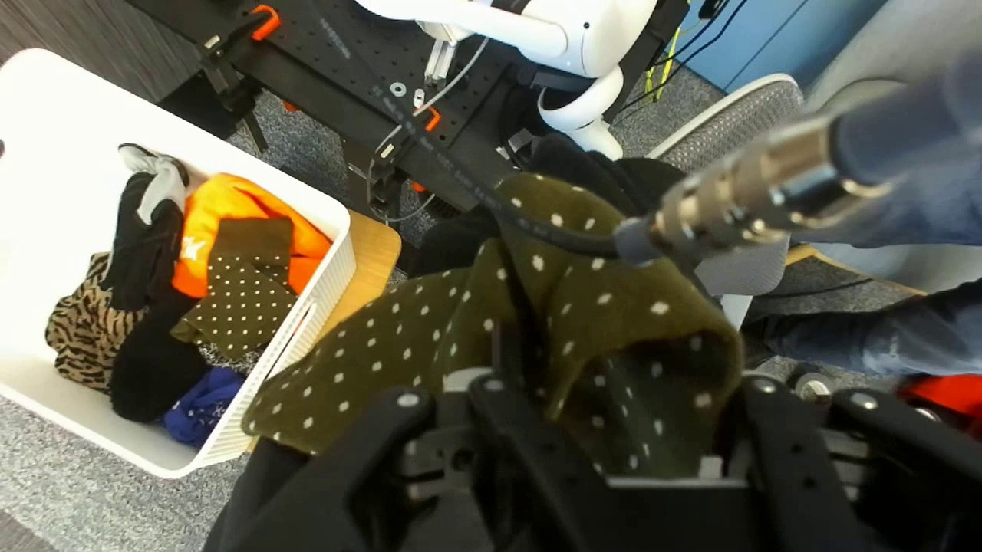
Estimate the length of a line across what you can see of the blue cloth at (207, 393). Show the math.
True size ≈ 8.7 cm
Opposite edges: (177, 439), (224, 368)
Size in the image = √((224 − 177)² + (439 − 368)²) = 85 px
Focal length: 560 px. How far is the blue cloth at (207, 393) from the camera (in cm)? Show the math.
Distance = focal length × true size ÷ size in the image = 560 × 8.7 ÷ 85 = 57.3 cm
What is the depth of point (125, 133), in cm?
67.4
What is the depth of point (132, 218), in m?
0.651
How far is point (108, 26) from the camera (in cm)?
98.7
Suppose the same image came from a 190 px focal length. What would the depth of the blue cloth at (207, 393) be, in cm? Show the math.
Distance = focal length × true size ÷ size in the image = 190 × 8.7 ÷ 85 = 19.4 cm
